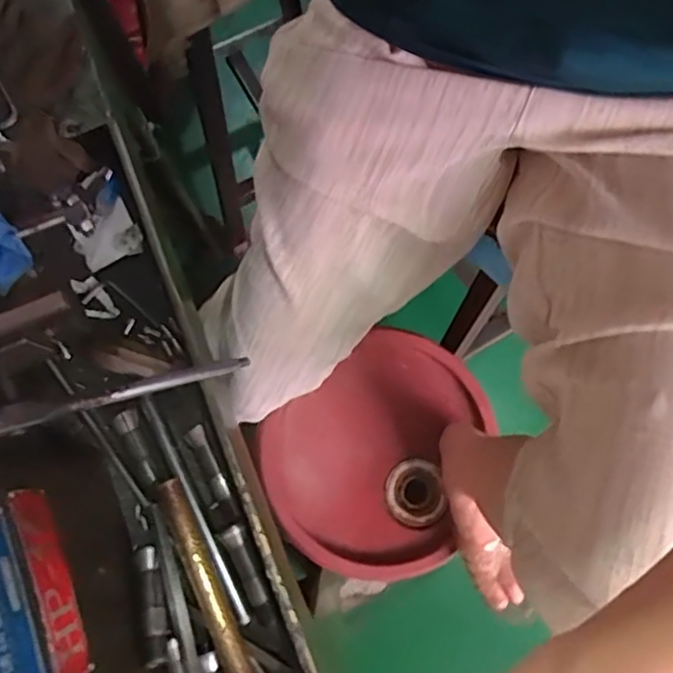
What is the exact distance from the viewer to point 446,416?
32.17 inches

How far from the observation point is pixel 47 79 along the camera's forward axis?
1.667 ft

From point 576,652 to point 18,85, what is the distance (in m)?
0.554

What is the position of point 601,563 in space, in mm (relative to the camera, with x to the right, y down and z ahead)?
(145, 123, 356)

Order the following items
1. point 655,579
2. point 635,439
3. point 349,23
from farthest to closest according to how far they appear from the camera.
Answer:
1. point 349,23
2. point 635,439
3. point 655,579

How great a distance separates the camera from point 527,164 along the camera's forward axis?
0.466 m

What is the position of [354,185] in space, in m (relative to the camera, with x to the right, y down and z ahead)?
(0.013, -0.111, 0.448)

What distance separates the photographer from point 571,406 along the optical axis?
40.8 centimetres

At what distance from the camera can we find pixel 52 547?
0.376 meters

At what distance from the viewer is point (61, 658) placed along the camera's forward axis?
35.0cm

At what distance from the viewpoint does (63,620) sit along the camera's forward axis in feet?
1.195

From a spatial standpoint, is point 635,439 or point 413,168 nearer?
point 635,439

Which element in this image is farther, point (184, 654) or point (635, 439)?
point (184, 654)

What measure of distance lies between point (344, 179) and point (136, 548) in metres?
0.320

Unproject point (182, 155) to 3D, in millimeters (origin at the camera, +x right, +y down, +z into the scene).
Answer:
(-328, -385, 1285)

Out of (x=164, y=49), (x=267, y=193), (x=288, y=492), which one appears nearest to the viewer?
(x=267, y=193)

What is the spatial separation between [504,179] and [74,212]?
0.312 m

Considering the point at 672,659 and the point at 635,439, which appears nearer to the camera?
the point at 672,659

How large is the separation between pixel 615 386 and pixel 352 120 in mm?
244

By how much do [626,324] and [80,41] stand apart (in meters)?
0.494

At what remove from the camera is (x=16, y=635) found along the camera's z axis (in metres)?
0.323

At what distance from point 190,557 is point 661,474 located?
12.36 inches

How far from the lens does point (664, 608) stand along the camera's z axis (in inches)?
8.25
